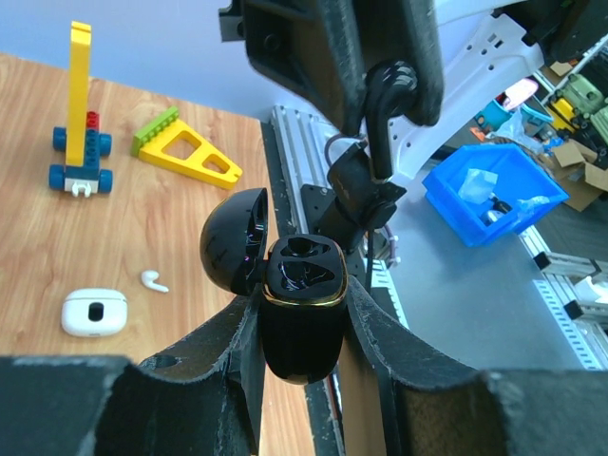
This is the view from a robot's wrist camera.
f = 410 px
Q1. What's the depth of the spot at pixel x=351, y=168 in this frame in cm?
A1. 49.0

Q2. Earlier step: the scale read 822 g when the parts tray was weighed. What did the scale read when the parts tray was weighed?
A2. The scale read 822 g.

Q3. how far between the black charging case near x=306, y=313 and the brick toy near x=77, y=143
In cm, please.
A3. 40.6

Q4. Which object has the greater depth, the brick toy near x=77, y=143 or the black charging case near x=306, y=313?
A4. brick toy

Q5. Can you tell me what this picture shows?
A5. A gripper holds a shiny black earbud case with its lid open above a wooden table with toy brick pieces, a white case and a white earbud, while robot equipment and a blue bin sit off to the right.

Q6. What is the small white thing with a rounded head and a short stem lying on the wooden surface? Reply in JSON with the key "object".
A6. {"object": "wireless earbud"}

